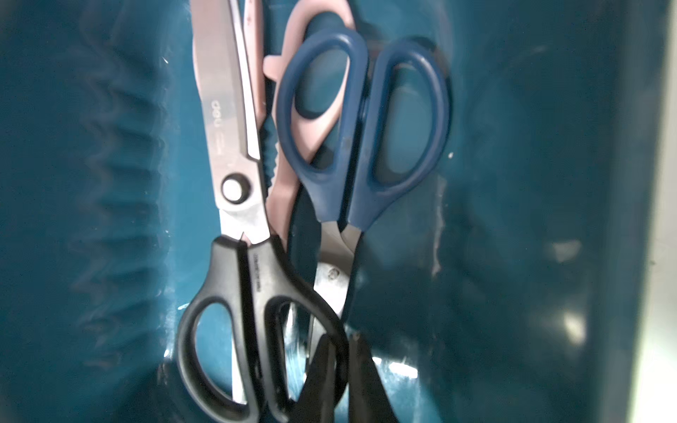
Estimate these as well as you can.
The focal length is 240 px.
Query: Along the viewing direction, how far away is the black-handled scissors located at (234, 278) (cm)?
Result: 8.2 centimetres
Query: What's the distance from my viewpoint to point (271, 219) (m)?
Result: 0.105 metres
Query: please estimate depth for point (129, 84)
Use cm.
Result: 10.3 centimetres
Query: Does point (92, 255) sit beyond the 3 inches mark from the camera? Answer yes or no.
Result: yes
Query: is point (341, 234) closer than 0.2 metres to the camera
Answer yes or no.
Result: yes
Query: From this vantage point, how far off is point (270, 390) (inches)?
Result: 3.4 inches
